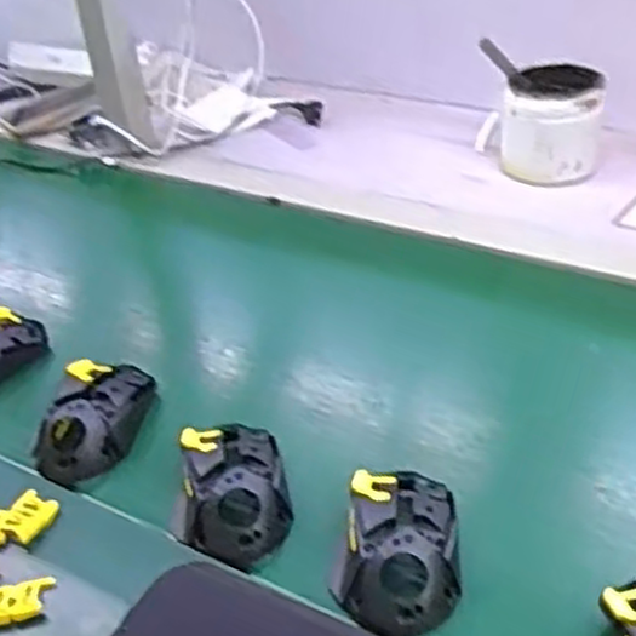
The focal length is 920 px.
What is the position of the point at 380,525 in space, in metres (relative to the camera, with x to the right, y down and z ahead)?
(0.036, 0.120, 0.524)

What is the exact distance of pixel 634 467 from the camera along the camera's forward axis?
23.13 inches

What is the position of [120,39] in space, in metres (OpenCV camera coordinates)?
(-0.213, -0.299, 1.017)

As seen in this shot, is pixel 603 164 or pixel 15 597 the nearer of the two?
pixel 15 597

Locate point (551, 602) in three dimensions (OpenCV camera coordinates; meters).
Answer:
(0.135, 0.164, 0.521)

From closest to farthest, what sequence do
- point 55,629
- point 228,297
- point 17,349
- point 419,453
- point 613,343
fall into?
point 55,629 < point 419,453 < point 613,343 < point 17,349 < point 228,297

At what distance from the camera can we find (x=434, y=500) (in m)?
0.543

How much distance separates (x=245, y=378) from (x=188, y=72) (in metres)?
0.426

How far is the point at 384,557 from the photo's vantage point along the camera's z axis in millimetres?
507

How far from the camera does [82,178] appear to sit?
3.897 ft

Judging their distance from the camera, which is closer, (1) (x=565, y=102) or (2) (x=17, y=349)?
(2) (x=17, y=349)

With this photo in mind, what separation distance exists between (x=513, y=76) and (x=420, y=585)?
0.590 m

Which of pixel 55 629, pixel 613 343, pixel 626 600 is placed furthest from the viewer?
pixel 613 343

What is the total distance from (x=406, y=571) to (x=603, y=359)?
0.842 ft

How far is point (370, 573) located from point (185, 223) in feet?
2.451

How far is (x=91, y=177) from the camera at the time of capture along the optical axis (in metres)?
1.183

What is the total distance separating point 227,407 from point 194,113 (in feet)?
1.374

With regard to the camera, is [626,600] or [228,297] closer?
[626,600]

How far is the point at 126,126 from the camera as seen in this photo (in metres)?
1.054

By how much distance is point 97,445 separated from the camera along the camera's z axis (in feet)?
2.098

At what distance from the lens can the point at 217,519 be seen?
566mm

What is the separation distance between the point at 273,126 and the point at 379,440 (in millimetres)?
584

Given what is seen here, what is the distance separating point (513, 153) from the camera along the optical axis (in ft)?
3.075
